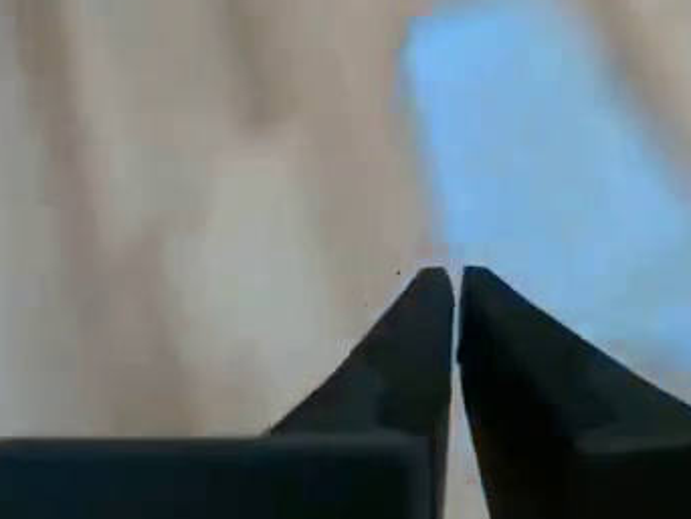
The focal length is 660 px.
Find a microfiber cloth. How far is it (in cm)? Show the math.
Pixel: (568, 206)
Endpoints: (437, 10), (678, 388)
Apparent size = √((678 − 437)² + (388 − 10)²) = 448 px
Actual size ≈ 24.0 cm
Depth = focal length × actual size ÷ apparent size = 660 × 24.0 ÷ 448 = 35.4 cm
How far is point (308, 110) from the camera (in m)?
0.327
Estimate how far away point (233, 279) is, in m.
0.298
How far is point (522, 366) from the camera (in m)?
0.071
